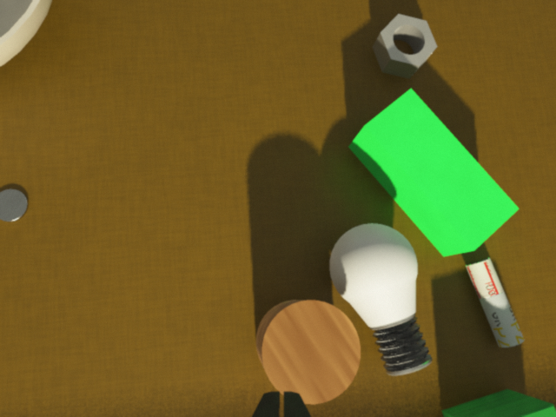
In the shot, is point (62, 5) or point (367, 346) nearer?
point (367, 346)

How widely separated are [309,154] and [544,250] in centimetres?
15.8

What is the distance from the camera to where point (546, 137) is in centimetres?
30.0

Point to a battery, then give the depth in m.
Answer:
[494, 303], 0.261 m

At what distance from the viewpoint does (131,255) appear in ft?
0.850

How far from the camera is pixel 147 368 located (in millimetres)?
248

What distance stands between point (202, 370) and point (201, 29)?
20.7cm

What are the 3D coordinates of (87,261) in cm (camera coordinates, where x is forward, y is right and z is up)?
(25.6, -10.7, -3.0)

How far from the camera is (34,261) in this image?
9.98 inches

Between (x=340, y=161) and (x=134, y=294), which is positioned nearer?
(x=134, y=294)

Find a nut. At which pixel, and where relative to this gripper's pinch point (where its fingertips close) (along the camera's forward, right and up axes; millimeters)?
(408, 35), offset (174, 84, 163)

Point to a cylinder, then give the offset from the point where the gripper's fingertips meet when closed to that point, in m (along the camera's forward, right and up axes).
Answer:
[308,349], offset (0.086, 0.013, -0.014)

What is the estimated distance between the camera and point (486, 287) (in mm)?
263

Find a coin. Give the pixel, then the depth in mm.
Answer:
[12,205], 256 mm

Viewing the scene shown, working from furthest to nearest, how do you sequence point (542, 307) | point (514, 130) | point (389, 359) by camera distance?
point (514, 130) → point (542, 307) → point (389, 359)

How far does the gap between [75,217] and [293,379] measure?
0.499ft

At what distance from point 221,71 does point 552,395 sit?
0.909ft

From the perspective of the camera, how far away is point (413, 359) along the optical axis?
0.753ft

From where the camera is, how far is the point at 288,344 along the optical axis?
0.208m

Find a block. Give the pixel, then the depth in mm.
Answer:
[432, 176], 248 mm

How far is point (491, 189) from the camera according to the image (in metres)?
0.250

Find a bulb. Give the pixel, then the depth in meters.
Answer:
[382,292], 0.227 meters

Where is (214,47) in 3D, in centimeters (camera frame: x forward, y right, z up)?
(28.9, -4.0, 10.2)
